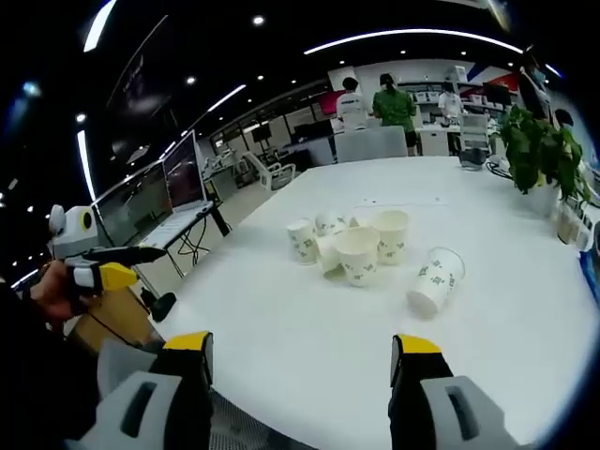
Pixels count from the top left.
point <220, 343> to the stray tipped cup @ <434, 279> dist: 36.0 cm
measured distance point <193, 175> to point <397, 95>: 217.8 cm
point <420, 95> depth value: 262.1 cm
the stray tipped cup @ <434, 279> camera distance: 21.3 cm
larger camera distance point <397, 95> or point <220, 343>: point <397, 95>
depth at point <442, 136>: 173.6 cm
